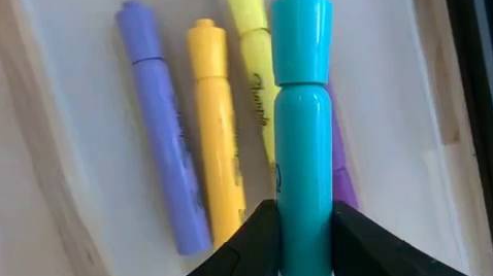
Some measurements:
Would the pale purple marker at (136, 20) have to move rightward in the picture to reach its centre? Yes.
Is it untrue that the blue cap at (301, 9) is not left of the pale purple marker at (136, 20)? No.
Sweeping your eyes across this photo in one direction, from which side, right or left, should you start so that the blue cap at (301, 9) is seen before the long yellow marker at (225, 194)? Right.
